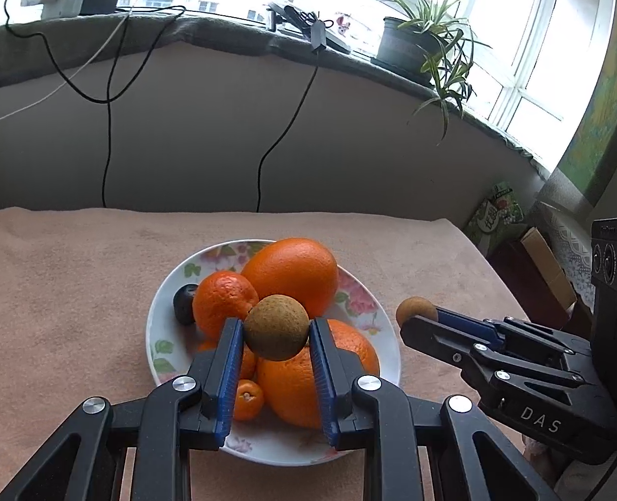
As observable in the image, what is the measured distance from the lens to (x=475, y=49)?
4.114ft

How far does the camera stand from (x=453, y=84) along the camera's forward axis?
1.205 feet

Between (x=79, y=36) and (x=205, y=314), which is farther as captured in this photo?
(x=79, y=36)

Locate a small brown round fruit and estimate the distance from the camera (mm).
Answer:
(277, 327), 112 mm

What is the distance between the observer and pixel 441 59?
393 millimetres

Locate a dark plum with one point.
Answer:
[183,303]

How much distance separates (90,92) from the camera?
0.267 meters

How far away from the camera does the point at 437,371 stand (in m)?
0.251

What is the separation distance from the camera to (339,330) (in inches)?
6.80

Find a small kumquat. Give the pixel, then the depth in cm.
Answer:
(247, 399), 14.5 cm

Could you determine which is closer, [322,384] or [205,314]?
[322,384]

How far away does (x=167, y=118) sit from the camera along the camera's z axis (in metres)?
0.338

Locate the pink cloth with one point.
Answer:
[11, 315]

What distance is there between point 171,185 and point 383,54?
1.558 ft

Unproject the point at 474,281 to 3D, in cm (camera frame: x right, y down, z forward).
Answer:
(24.4, 4.5, 39.4)

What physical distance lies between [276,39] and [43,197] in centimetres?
41.0

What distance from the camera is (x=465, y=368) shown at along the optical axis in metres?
0.131

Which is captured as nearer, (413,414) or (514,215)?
(413,414)

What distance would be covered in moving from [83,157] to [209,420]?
41.1 centimetres

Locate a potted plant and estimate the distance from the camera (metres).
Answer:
(426, 39), 0.395 metres

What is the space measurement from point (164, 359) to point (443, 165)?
66.6cm

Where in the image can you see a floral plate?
[374, 310]

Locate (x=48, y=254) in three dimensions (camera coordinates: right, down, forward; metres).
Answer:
(-0.225, 0.004, 0.192)
